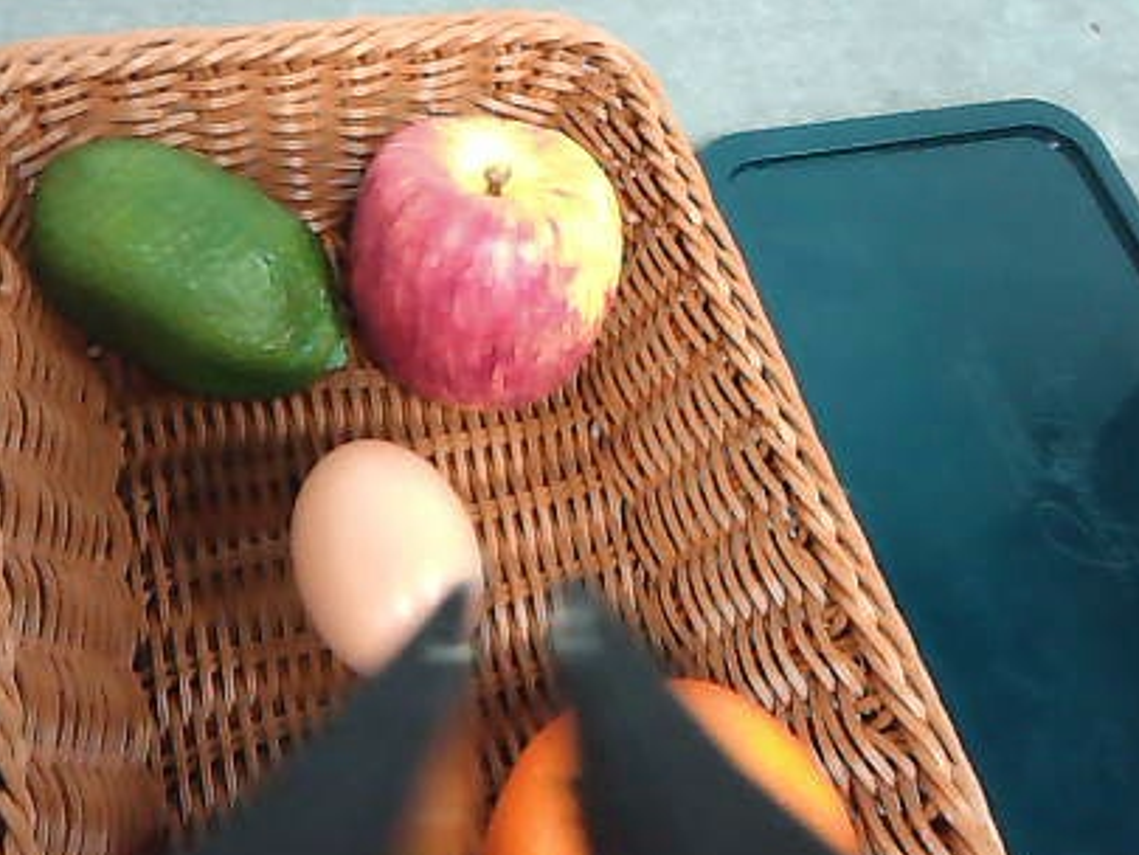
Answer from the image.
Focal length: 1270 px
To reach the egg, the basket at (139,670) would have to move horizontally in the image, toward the right.
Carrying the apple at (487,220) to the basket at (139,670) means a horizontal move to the left in the frame.
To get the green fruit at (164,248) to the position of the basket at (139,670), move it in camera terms 0.5 cm left, 9.9 cm down and 0.3 cm back.
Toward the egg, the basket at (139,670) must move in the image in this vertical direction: up.
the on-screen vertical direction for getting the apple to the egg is down
